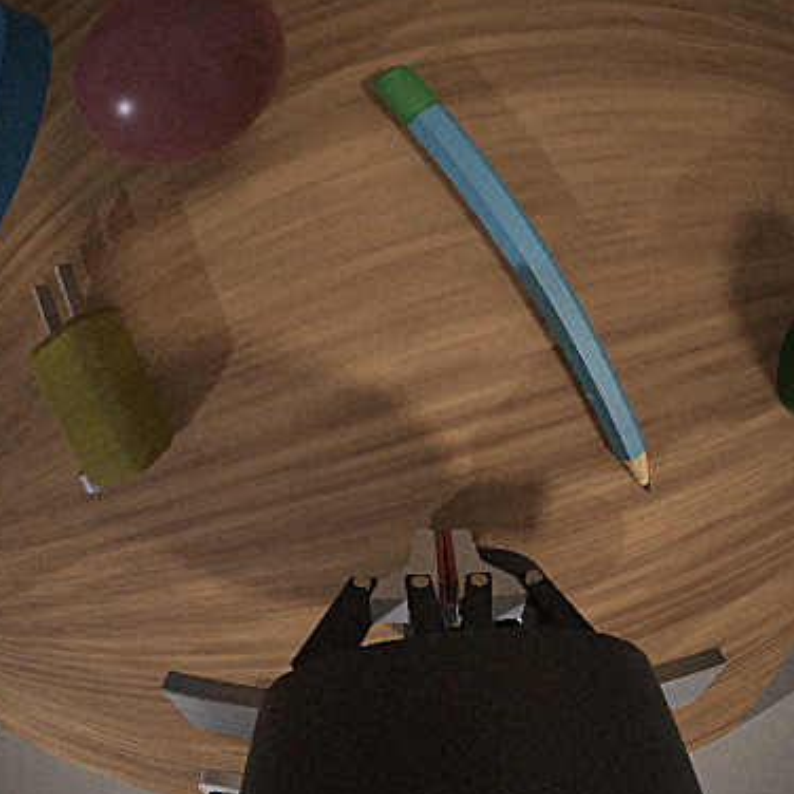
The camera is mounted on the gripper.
Input: For the next grasp on the plug, shift left or shift right?
Output: Left.
Input: For the next grasp on the ball, shift left or shift right?
Output: Left.
Input: For the next grasp on the pencil, shift left or shift right?
Output: Right.
Input: For the next grasp on the spot at pixel 575,188, shift left or shift right?
Output: Right.
Input: For the next grasp on the spot at pixel 643,43, shift left or shift right?
Output: Right.
Input: For the next grasp on the spot at pixel 659,260, shift left or shift right?
Output: Right.
